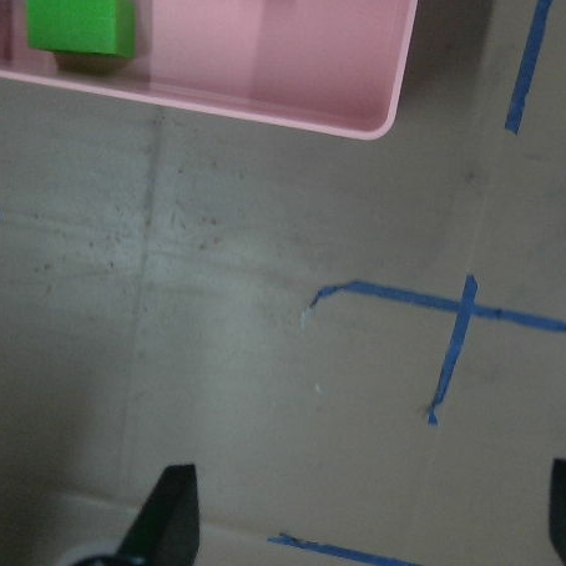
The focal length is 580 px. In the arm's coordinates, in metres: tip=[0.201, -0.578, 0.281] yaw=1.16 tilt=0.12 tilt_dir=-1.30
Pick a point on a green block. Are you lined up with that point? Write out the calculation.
Green block: pixel (66, 20)
Spot straight below the gripper: (380, 279)
Offset right in the image ~ -0.208 m
Offset up in the image ~ 0.184 m
Image right, in the arm's axes = (cos(yaw), sin(yaw)) = (cos(1.16), sin(1.16)) = (0.399, 0.917)
Image up, in the arm's axes = (-sin(yaw), cos(yaw)) = (-0.917, 0.399)
Move = offset right * image right + offset up * image up = -0.208 * (0.399, 0.917) + 0.184 * (-0.917, 0.399) = (-0.252, -0.117) m
Goal = tip + move = (0.201, -0.578) + (-0.252, -0.117) = (-0.051, -0.695) m
Length of the move = sqrt((-0.252)**2 + (-0.117)**2) = 0.278 m
Lined up (within 0.02 m)? 0.278 >= 0.02, so no
